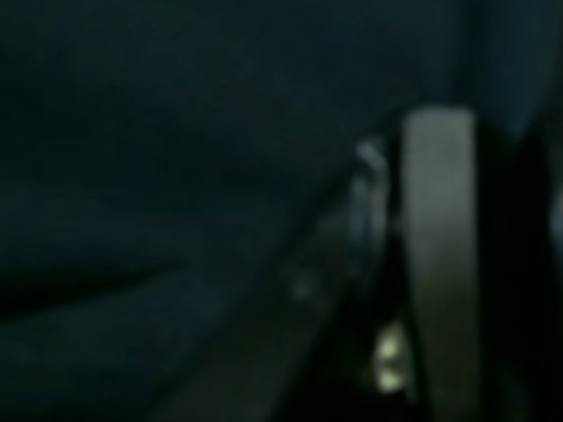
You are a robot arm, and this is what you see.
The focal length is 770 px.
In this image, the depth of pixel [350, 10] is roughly 12 cm.
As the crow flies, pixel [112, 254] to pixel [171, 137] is 2 cm.
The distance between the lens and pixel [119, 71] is 13 cm.
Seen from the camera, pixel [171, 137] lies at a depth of 13 cm.
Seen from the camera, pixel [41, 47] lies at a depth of 14 cm.
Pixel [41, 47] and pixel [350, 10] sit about 5 cm from each other.
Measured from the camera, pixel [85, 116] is 13 cm away.
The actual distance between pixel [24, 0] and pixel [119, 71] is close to 2 cm.
